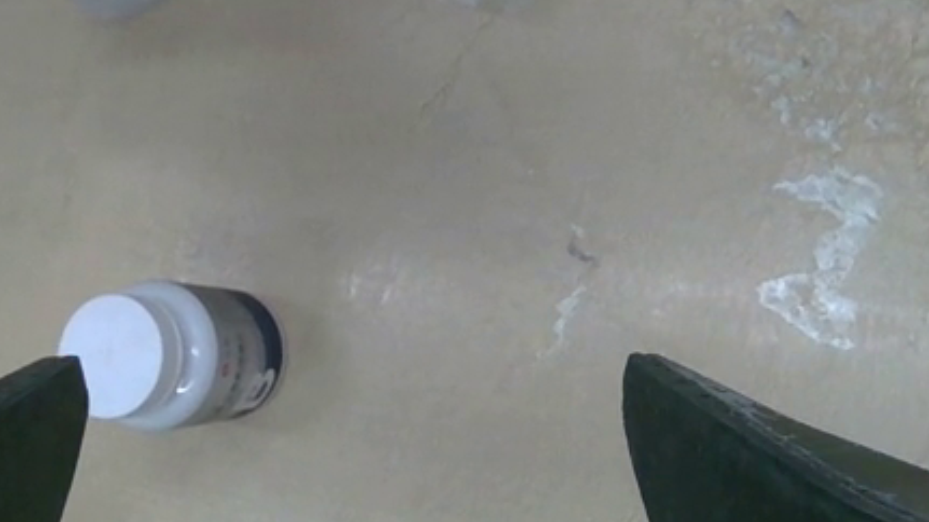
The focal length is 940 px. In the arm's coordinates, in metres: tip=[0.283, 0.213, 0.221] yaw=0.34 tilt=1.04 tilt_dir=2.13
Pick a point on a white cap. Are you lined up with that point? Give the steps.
White cap: pixel (113, 337)
Spot straight below the gripper: (552, 365)
Offset right in the image ≈ -0.124 m
Offset up in the image ≈ 0.009 m
Image right, in the arm's axes = (cos(yaw), sin(yaw)) = (cos(0.34), sin(0.34)) = (0.943, 0.333)
Image up, in the arm's axes = (-sin(yaw), cos(yaw)) = (-0.333, 0.943)
Move = offset right · image right + offset up · image up = -0.124 · (0.943, 0.333) + 0.009 · (-0.333, 0.943) = (-0.120, -0.033) m
Goal = tip + move = (0.283, 0.213) + (-0.120, -0.033) = (0.163, 0.180) m
Length of the move = √((-0.120)² + (-0.033)²) = 0.124 m
Lined up (within 0.02 m)? 0.124 ≥ 0.02, so no
